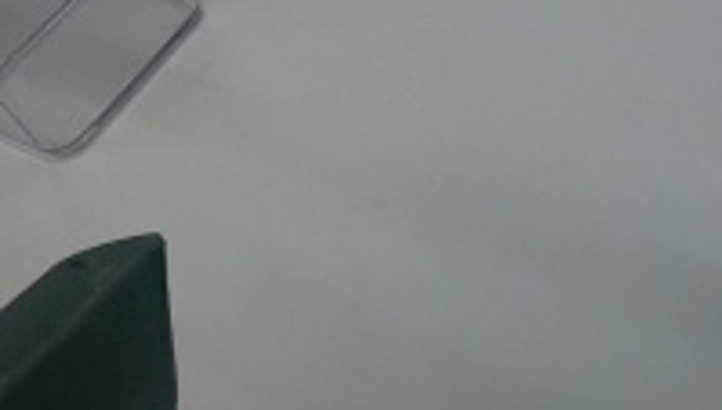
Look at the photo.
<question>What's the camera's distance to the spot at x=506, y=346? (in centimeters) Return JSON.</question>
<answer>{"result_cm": 14.7}</answer>
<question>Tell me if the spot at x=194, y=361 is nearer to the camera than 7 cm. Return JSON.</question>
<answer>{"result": false}</answer>
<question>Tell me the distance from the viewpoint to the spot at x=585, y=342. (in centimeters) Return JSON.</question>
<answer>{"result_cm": 14.4}</answer>
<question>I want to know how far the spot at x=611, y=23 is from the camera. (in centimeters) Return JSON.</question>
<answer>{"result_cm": 18.9}</answer>
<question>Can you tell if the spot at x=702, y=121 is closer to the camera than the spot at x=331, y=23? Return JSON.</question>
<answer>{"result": true}</answer>
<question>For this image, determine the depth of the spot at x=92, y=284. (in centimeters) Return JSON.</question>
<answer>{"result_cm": 8.0}</answer>
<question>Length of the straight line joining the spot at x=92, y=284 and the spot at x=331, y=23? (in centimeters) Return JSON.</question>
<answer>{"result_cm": 14.2}</answer>
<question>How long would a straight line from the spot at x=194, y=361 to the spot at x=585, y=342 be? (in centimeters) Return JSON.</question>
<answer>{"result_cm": 7.7}</answer>
